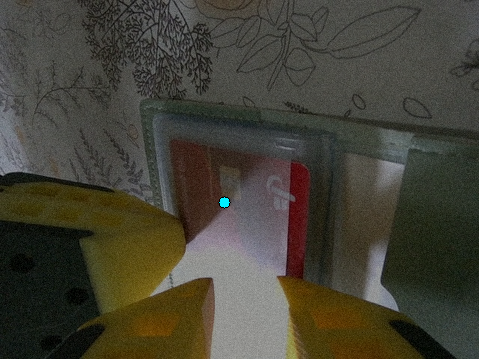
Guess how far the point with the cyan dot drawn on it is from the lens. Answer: 3.9 inches
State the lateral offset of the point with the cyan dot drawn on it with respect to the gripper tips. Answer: 0.3 inches to the left
